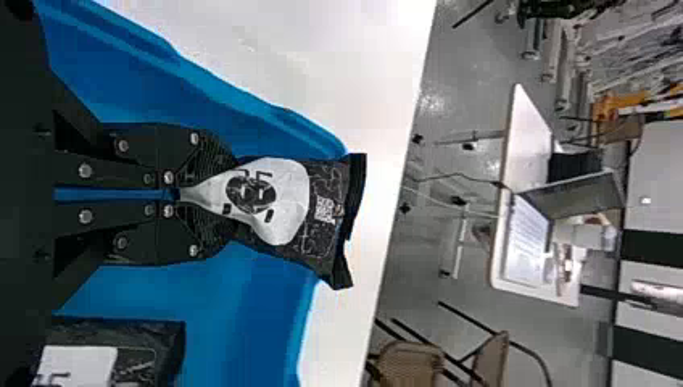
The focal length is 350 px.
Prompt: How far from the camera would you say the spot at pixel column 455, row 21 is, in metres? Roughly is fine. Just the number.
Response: 2.16

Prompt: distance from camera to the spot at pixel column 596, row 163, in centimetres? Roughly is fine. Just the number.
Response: 117

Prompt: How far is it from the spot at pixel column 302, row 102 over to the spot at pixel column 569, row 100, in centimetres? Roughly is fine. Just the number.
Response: 465

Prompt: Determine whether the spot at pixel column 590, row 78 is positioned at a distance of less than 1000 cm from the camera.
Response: yep

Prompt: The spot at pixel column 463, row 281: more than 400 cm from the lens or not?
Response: nope

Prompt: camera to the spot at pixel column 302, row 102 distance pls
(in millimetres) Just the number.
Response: 369

